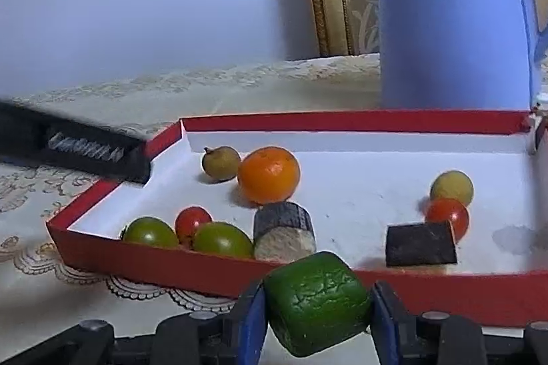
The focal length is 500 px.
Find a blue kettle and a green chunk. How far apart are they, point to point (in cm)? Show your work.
Blue kettle: pixel (462, 40), depth ≈ 39.6 cm
Green chunk: pixel (317, 304), depth ≈ 12.9 cm
Difference in the image plane ≈ 18.9 cm
Depth difference = 39.6 - 12.9 = 26.7 cm
Straight-line distance = √(difference in the image plane² + depth difference²) = √(18.9² + 26.7²) = 32.7 cm
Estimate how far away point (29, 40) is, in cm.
113.6
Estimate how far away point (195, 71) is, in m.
0.781
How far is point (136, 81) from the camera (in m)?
0.793
